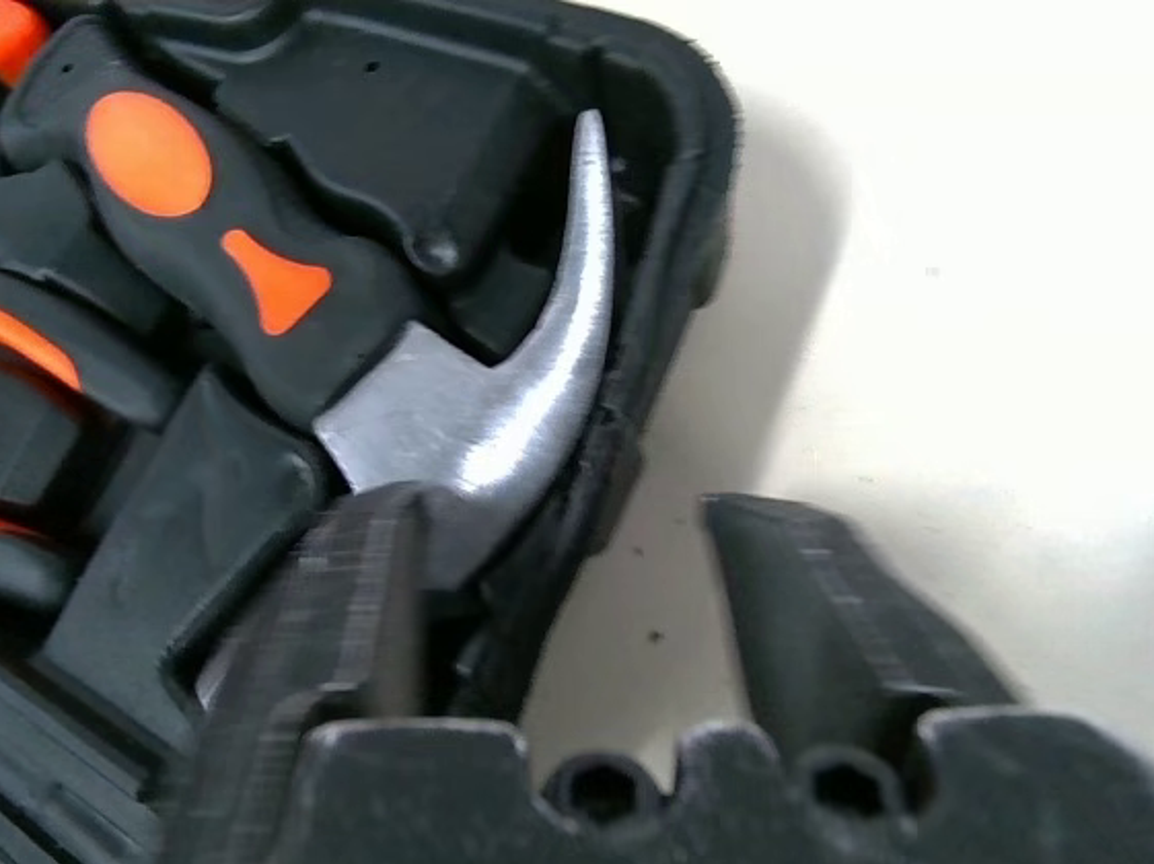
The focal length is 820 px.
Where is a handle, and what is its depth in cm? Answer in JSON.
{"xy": [309, 303], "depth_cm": 12.3}
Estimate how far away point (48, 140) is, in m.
0.148
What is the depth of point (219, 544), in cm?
11.9
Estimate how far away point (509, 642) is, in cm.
10.7
